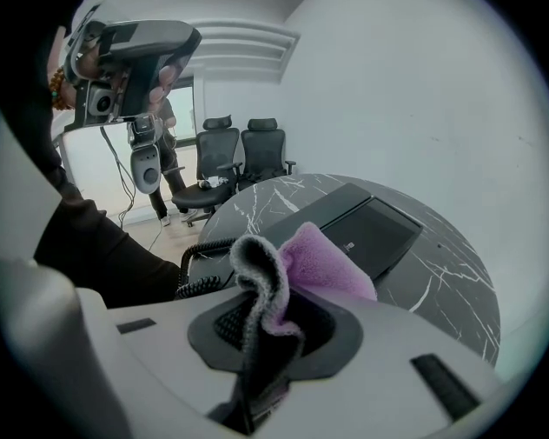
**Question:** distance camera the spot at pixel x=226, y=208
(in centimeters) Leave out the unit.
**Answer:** 31.8

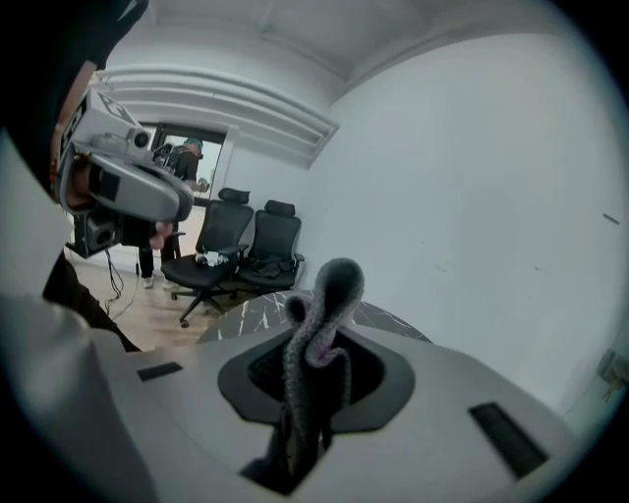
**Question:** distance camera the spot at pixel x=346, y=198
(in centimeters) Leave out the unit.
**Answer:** 111.4

